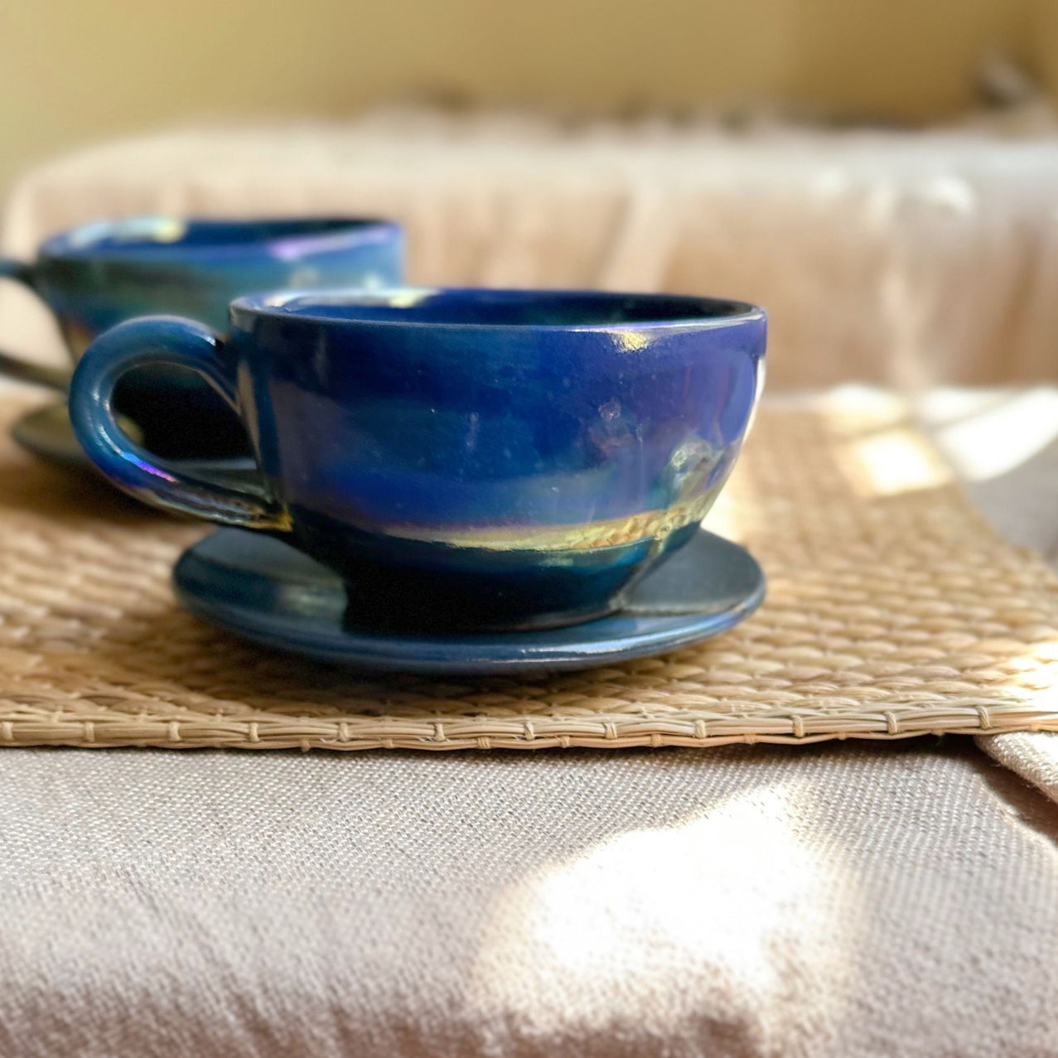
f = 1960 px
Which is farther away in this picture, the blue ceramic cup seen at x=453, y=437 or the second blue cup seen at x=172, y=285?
The second blue cup
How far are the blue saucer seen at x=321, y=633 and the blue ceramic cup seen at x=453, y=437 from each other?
About 49 millimeters
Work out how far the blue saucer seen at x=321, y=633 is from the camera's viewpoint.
About 392 millimeters
